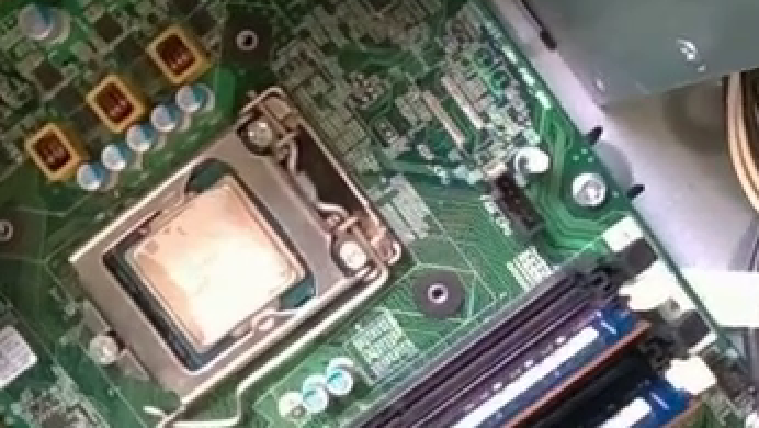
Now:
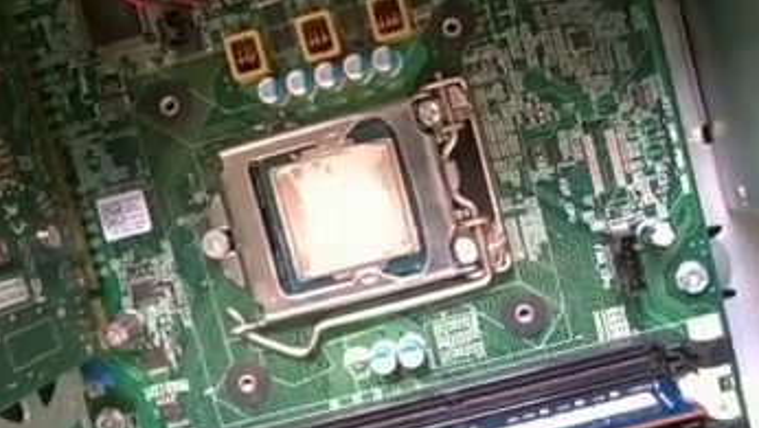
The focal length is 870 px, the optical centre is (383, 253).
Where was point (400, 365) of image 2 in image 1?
[333, 396]
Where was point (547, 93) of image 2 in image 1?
[368, 66]
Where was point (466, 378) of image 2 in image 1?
[407, 381]
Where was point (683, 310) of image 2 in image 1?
[594, 226]
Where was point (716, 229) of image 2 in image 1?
[596, 131]
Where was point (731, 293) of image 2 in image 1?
[638, 188]
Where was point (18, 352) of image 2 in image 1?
out of view
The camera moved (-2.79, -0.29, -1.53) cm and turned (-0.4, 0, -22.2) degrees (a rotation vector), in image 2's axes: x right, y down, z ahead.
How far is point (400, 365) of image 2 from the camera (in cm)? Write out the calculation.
In image 1: (333, 396)
Lens distortion: small
Without the rotation = (333, 396) rotated by (0.4, 0, 22.2) degrees = (284, 360)
Parallax in x = 284 − 400 = -116 px
Pixels from centre = 284 − 383 = -99 px
Depth = (focal length × move right − pixels from centre × move ahead) ÷ parallax = (870 × (-2.79) − (-99) × (-1.53)) ÷ (-116) = (-2427.3 − 151.47) ÷ (-116) = -2578.77 ÷ (-116) = 22.2 cm
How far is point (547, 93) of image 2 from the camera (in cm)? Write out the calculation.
In image 1: (368, 66)
Lens distortion: small
Without the rotation = (368, 66) rotated by (0.4, 0, 22.2) degrees = (441, 68)
Parallax in x = 441 − 547 = -106 px
Pixels from centre = 441 − 383 = 58 px
Depth = (focal length × move right − pixels from centre × move ahead) ÷ parallax = (870 × (-2.79) − 58 × (-1.53)) ÷ (-106) = (-2427.3 − (-88.74)) ÷ (-106) = -2338.56 ÷ (-106) = 22.1 cm
